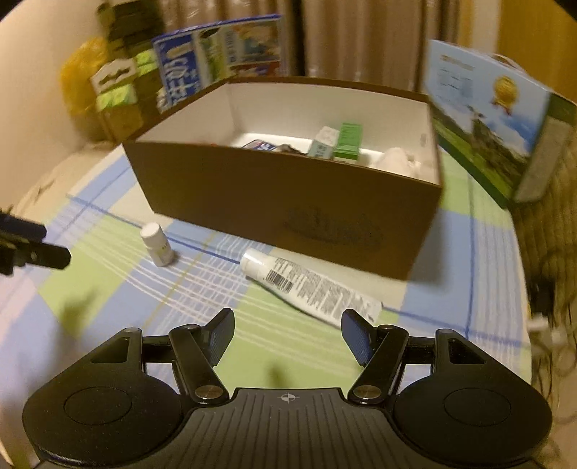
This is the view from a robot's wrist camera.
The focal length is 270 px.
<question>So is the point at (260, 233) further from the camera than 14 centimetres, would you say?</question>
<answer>yes</answer>
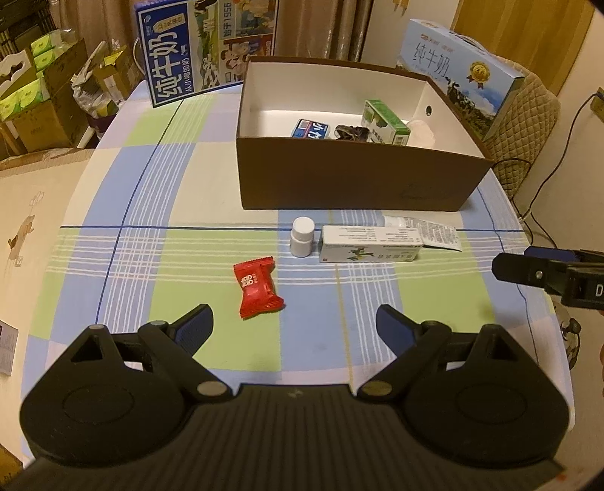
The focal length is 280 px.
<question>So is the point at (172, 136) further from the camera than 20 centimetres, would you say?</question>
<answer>yes</answer>
